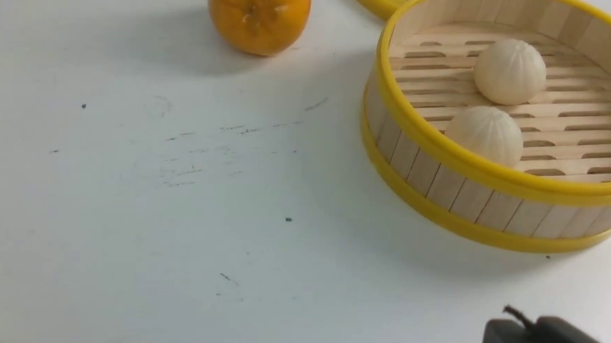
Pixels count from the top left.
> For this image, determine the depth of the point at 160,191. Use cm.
41.5
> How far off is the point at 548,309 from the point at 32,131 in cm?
36.4
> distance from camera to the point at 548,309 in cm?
39.6
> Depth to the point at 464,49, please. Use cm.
51.2
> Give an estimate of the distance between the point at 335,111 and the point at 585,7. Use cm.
20.7
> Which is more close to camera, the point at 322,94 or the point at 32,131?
point at 32,131
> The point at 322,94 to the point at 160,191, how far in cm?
15.9
